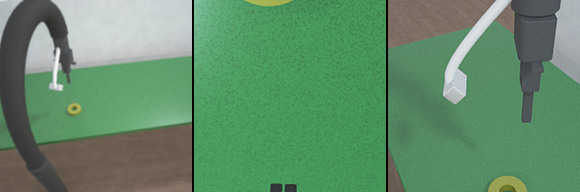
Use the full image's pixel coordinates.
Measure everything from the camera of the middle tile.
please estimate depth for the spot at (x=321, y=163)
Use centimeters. 37.9 centimetres.
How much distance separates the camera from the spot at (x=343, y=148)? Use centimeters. 36.2 centimetres.
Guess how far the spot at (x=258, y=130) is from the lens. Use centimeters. 34.6 centimetres.
